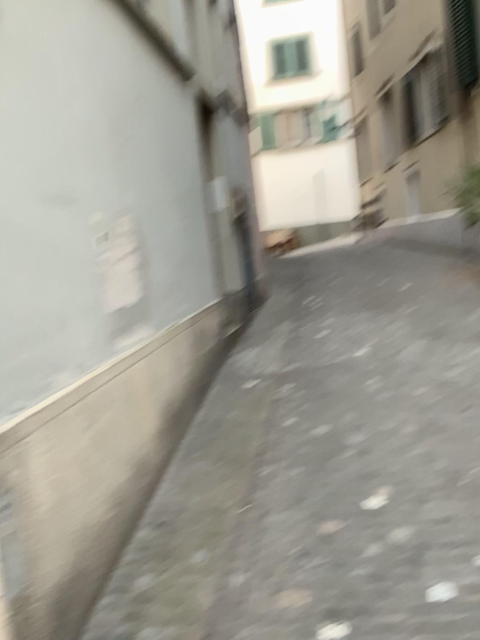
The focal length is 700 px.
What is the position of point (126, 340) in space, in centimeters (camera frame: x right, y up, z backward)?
(-53, -10, -324)

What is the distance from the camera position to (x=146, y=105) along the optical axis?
400 cm

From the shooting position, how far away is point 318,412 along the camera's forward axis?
173 inches

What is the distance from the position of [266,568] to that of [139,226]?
1.85 meters

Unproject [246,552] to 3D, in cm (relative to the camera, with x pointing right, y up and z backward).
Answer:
(3, -93, -277)

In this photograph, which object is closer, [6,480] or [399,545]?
[6,480]

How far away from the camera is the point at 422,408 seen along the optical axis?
13.8 ft

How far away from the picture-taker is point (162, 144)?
4349mm

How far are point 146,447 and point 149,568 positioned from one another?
2.33ft

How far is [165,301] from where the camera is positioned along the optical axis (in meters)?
4.06

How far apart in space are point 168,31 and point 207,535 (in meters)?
3.58

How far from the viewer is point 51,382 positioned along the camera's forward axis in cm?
233

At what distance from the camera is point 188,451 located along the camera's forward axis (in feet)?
12.8

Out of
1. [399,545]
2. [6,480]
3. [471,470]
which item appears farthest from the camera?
[471,470]

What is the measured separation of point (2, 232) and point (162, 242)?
2058mm

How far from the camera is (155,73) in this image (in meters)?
4.35

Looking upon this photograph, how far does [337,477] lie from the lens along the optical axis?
3389 mm

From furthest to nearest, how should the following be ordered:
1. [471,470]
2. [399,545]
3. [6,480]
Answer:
1. [471,470]
2. [399,545]
3. [6,480]

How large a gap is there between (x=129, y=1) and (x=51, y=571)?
3.10m

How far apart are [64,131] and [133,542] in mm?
1661

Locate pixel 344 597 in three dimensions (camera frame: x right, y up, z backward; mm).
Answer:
(363, -963, -2384)
